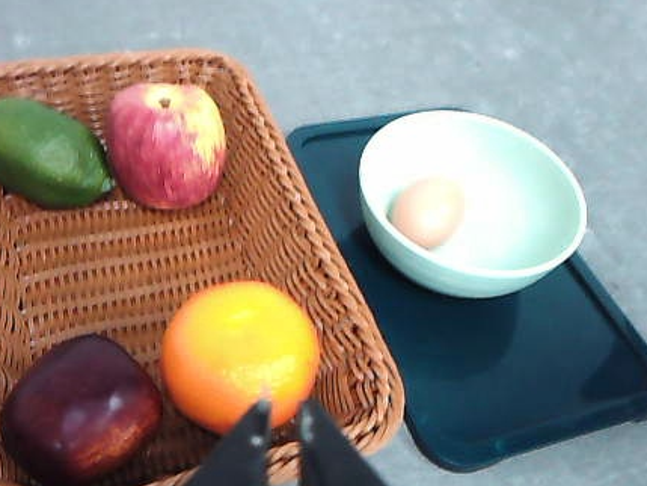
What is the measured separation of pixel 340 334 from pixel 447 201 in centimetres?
15.6

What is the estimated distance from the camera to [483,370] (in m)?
0.404

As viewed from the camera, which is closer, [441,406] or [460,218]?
[441,406]

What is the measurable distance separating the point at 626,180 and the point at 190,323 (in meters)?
0.379

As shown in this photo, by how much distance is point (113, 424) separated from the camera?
28.2 cm

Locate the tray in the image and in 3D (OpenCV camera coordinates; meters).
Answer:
(513, 356), at (0.113, 0.068, 0.414)

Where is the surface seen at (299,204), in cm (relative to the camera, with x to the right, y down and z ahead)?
(-1.3, -2.1, 38.1)

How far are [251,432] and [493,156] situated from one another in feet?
1.288

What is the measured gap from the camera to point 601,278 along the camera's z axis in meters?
0.473

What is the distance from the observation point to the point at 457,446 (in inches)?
14.41

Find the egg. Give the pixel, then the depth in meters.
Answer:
[427, 213], 0.450 meters

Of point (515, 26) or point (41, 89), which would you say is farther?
point (515, 26)

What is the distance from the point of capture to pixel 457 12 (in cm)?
66.1

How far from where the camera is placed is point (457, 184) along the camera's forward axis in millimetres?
473

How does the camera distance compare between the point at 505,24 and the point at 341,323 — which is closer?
the point at 341,323

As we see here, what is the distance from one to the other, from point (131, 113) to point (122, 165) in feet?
0.100

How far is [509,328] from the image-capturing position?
42.8 centimetres

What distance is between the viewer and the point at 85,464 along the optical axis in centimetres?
27.7

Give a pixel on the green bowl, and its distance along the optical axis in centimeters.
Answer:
[477, 207], 47.3 centimeters

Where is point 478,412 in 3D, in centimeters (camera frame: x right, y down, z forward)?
(8.6, 9.4, 38.4)
